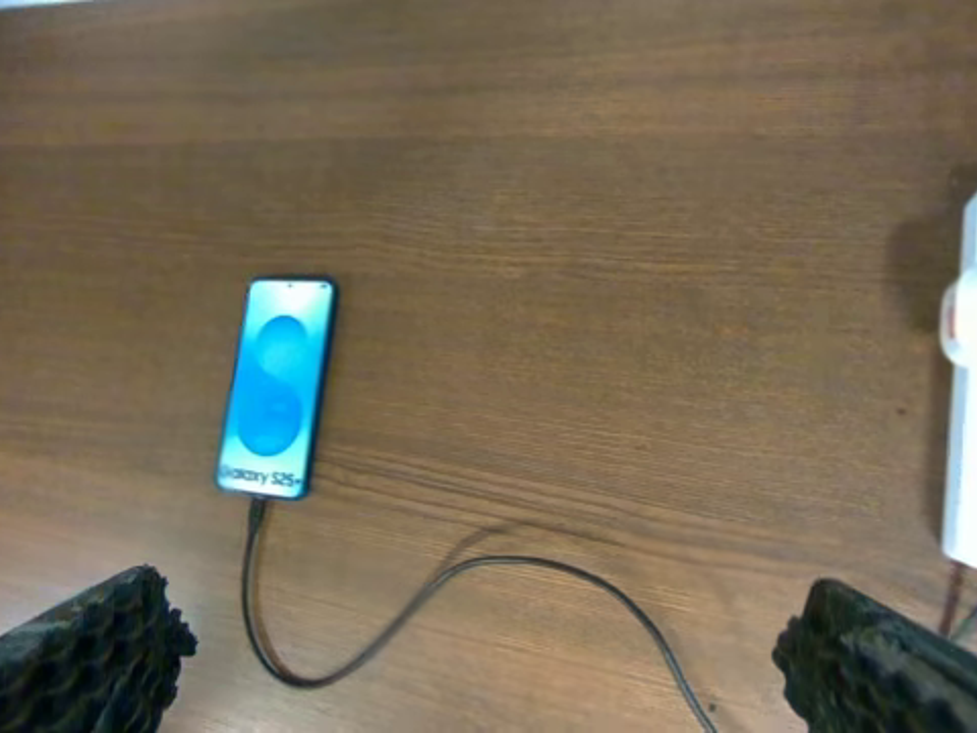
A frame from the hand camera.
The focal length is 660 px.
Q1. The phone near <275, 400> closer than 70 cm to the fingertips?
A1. Yes

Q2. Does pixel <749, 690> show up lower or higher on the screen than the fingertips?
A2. Lower

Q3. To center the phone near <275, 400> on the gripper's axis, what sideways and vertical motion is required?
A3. 15.5 cm left, 14.8 cm down

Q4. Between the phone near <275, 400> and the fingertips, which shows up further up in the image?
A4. The phone near <275, 400>

